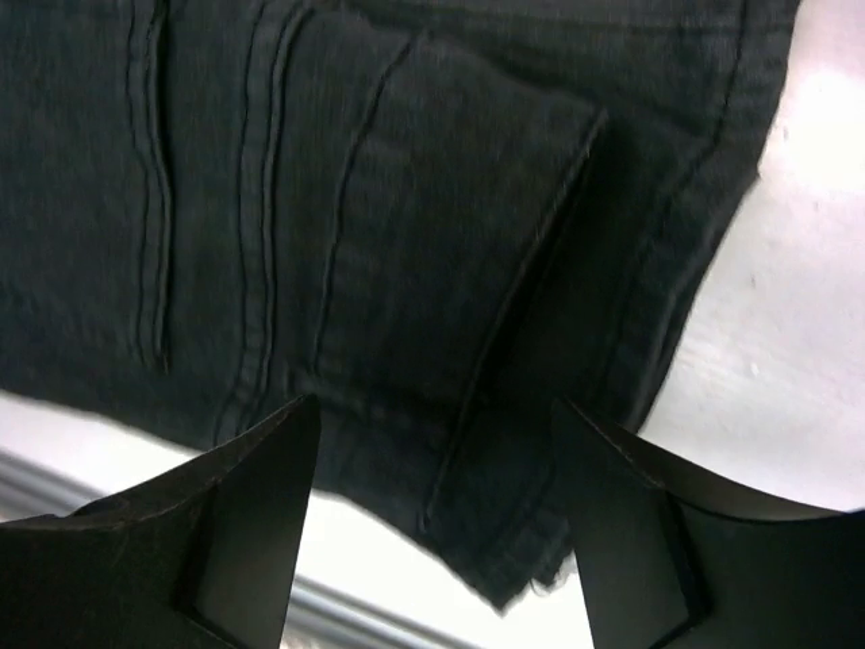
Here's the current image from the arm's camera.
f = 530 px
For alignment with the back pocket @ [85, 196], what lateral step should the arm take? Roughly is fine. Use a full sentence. The side offset from the fingertips to the back pocket @ [85, 196] works out to 12 cm left.
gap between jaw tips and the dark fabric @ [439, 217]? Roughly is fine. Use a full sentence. The gap from the gripper tips to the dark fabric @ [439, 217] is around 6 cm.
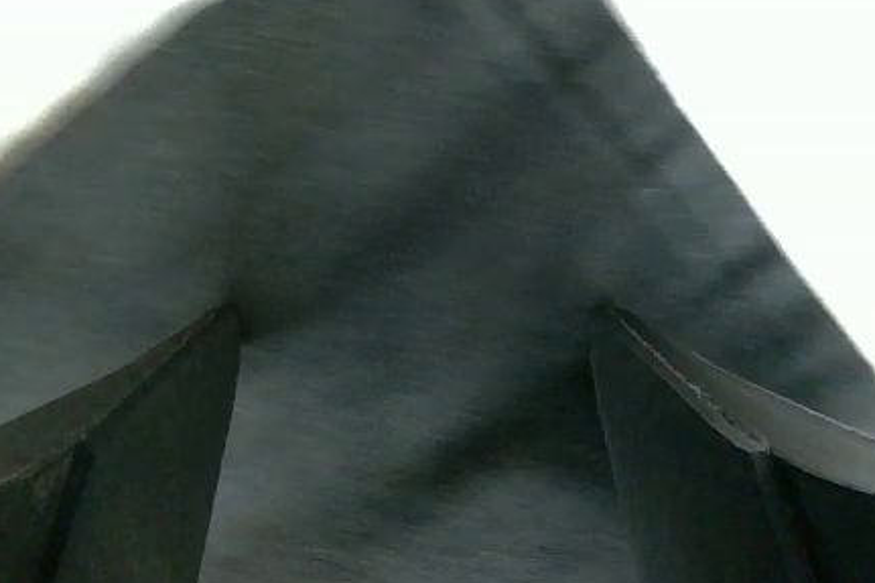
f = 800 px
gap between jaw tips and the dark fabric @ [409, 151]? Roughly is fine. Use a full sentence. The gap from the gripper tips to the dark fabric @ [409, 151] is around 3 cm.
